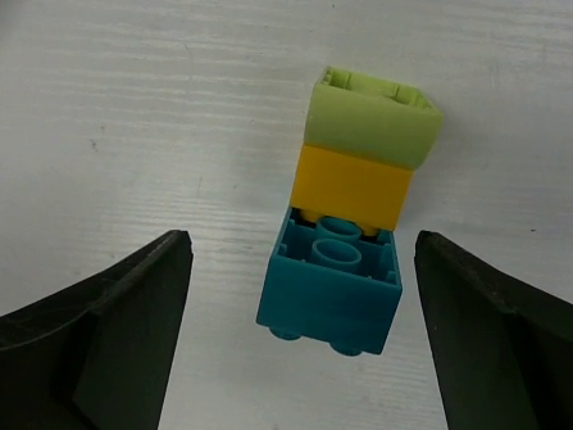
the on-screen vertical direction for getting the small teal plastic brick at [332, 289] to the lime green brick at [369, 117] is up
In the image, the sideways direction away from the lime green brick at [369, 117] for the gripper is left.
